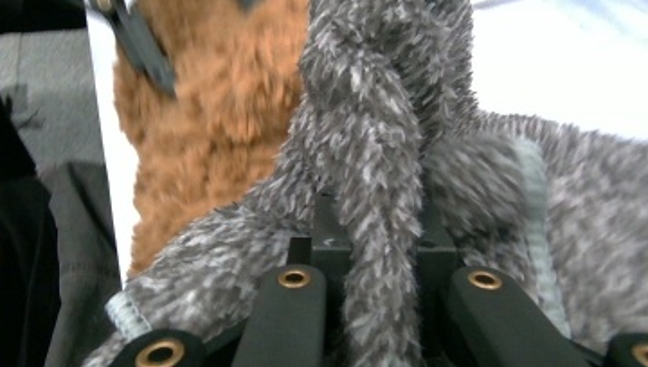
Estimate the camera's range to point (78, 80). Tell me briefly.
The z-distance from the camera to point (78, 80) is 1341 mm.
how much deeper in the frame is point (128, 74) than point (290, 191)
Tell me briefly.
With point (290, 191) set to zero depth, point (128, 74) sits at 73 mm.
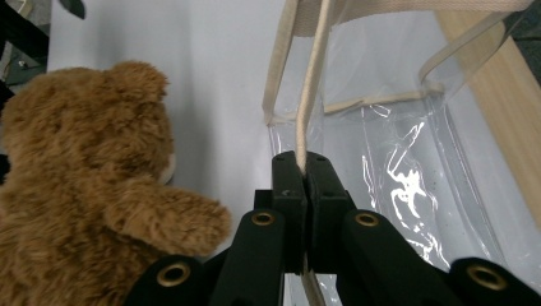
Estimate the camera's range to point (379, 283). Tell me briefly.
The z-distance from the camera to point (379, 283) is 51 mm.
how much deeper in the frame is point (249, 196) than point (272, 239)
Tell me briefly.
With point (272, 239) set to zero depth, point (249, 196) sits at 226 mm.
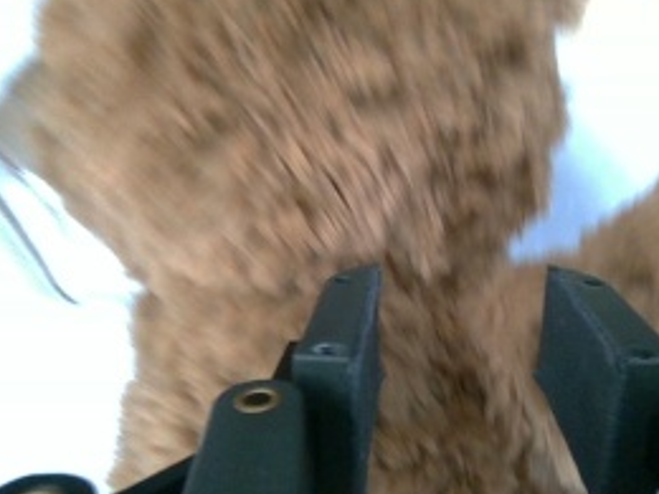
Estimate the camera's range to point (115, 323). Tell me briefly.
The z-distance from the camera to point (115, 323) is 313 mm.
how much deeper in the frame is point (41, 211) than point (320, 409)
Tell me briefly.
With point (320, 409) set to zero depth, point (41, 211) sits at 265 mm.
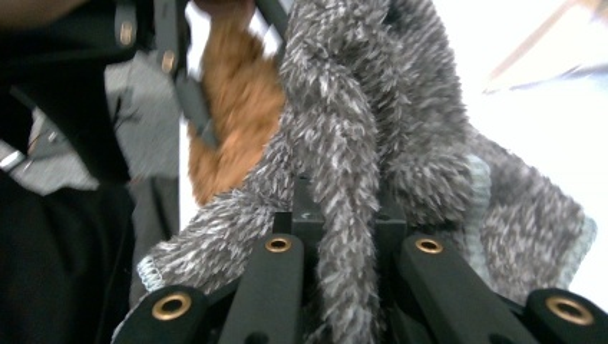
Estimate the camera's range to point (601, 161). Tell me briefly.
The z-distance from the camera to point (601, 161) is 262 mm.
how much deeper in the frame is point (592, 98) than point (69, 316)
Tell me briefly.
With point (69, 316) set to zero depth, point (592, 98) sits at 52 mm.
